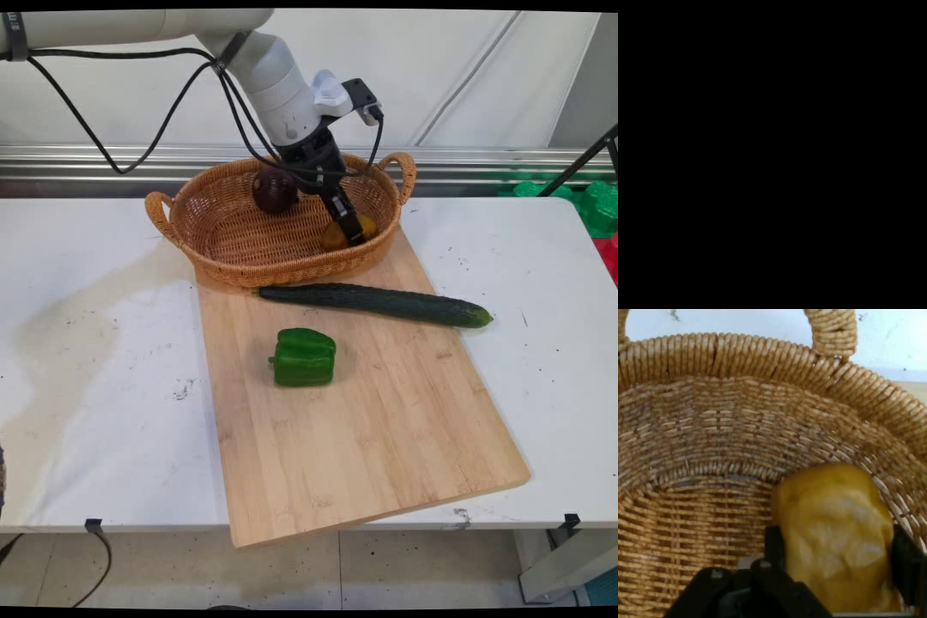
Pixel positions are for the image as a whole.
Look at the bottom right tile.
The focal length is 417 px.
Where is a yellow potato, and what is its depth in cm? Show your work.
Position in the image: (835, 533)
Edge pixels: (784, 545), (893, 534)
Apparent size = sqrt((893 - 784)**2 + (545 - 534)**2) = 110 px
Physical size ~ 4.3 cm
Distance = focal length * physical size / apparent size = 417 * 4.3 / 110 = 16.3 cm
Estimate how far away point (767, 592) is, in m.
0.117
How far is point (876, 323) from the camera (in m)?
0.282
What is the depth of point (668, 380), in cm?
18.6
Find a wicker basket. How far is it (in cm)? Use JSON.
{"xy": [673, 446], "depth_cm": 22.3}
